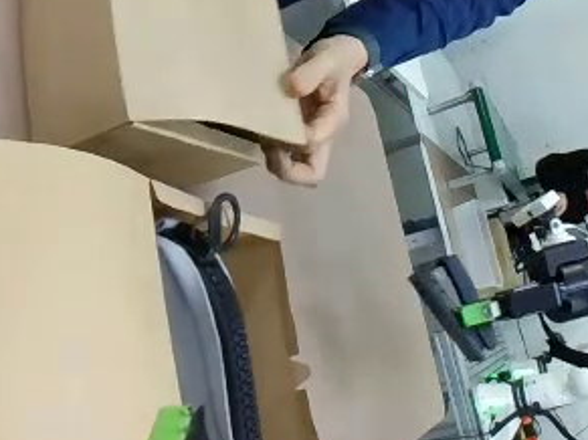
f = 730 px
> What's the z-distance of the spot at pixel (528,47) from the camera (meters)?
3.731 m
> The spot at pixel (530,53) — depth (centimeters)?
372.2 cm
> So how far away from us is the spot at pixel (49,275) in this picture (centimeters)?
34.8 cm
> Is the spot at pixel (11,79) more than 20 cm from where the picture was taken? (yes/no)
yes
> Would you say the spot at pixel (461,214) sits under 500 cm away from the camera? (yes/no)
yes
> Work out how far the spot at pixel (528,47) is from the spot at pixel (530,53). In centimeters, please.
3.8 cm
